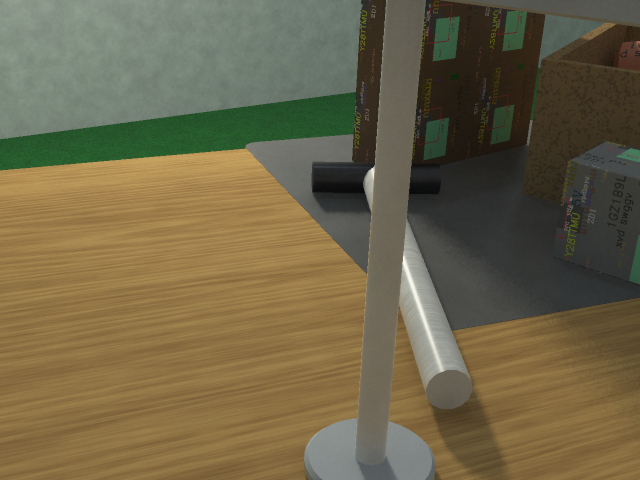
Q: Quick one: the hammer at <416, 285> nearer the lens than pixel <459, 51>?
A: yep
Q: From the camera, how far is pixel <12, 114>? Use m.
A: 3.114
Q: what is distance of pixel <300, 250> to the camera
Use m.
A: 0.625
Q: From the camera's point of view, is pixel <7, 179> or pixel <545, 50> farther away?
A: pixel <545, 50>
